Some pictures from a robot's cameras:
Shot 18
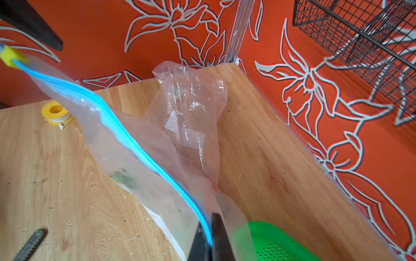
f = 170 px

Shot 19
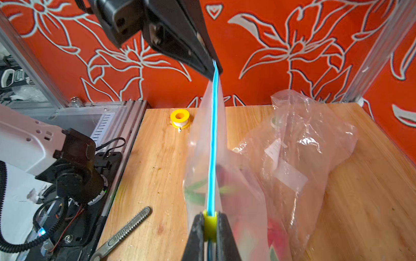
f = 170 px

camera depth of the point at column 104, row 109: 0.602 meters
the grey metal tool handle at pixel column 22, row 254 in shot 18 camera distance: 0.289 meters
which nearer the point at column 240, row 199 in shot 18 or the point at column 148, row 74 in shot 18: The point at column 240, row 199 in shot 18
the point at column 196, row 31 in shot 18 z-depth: 0.572 meters
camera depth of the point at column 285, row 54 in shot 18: 0.508 meters
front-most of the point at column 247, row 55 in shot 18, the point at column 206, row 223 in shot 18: The point at column 206, row 223 in shot 18
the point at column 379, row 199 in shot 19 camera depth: 0.367 meters
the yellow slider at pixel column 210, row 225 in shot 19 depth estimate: 0.087 meters
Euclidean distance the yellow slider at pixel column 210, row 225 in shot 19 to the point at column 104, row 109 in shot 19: 0.639 meters
